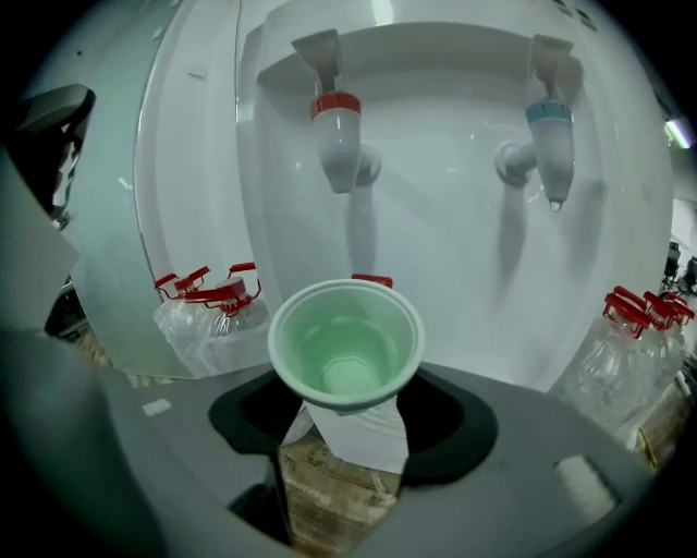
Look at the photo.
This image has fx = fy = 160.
> Let me know the depth of the point at (443, 145). (Unit: meters)
Looking through the camera, the point at (443, 145) is about 0.085 meters away.
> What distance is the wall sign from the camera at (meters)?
I can't spot any wall sign.
